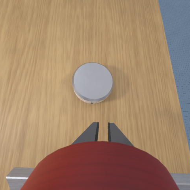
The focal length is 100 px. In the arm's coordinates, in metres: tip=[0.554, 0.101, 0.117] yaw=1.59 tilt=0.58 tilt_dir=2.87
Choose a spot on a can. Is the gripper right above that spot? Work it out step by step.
Can: at (92, 82)
Spot straight below the gripper: (95, 122)
Gap right in the picture ≈ -0.013 m
Gap up in the picture ≈ 0.077 m
Picture right, in the arm's axes = (cos(yaw), sin(yaw)) = (cos(1.59), sin(1.59)) = (-0.019, 1.000)
Picture up, in the arm's axes = (-sin(yaw), cos(yaw)) = (-1.000, -0.019)
Move = gap right * picture right + gap up * picture up = -0.013 * (-0.019, 1.000) + 0.077 * (-1.000, -0.019) = (-0.077, -0.014) m
New position = tip + move = (0.554, 0.101) + (-0.077, -0.014) = (0.477, 0.087) m
Distance to move = sqrt((-0.077)^2 + (-0.014)^2) = 0.078 m
Lined up (within 0.02 m)? 0.078 >= 0.02, so no
